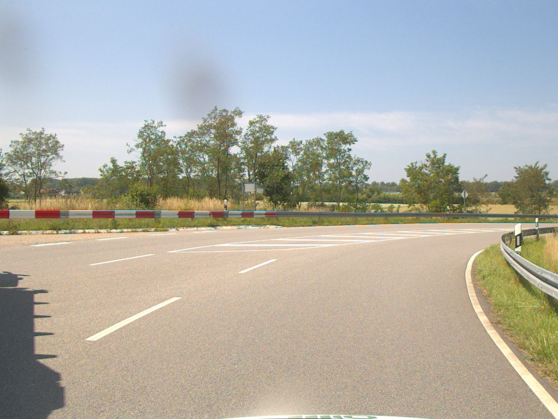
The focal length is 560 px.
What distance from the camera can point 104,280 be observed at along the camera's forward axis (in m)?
10.5

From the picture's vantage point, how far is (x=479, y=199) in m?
55.1

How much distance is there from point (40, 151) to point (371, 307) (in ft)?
102

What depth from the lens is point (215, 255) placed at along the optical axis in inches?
622

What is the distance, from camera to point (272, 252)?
17243 millimetres

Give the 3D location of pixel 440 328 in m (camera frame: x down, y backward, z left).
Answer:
(1.48, -7.26, -2.10)

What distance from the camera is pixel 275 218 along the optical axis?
31545 mm

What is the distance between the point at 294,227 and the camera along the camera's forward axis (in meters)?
30.7

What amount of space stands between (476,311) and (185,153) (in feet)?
105

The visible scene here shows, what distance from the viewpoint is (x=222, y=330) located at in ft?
22.8

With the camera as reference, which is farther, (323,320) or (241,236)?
(241,236)

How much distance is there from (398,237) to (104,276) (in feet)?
61.7

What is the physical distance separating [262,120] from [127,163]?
9.82 meters

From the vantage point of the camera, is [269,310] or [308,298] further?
[308,298]

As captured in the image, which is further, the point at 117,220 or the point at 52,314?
the point at 117,220

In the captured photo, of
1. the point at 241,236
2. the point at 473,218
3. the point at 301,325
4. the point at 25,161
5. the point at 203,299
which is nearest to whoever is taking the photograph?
the point at 301,325

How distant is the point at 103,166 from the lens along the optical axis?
39352 mm

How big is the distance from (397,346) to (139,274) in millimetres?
6629

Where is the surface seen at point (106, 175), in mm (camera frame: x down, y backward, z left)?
(-2230, -39257, 11855)

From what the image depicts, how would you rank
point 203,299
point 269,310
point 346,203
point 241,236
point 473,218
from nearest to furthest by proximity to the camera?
1. point 269,310
2. point 203,299
3. point 241,236
4. point 346,203
5. point 473,218

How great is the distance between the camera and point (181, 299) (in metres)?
8.79

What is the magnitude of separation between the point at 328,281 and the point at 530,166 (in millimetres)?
51373

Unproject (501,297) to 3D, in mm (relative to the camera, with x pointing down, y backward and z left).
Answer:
(1373, -9098, -3652)
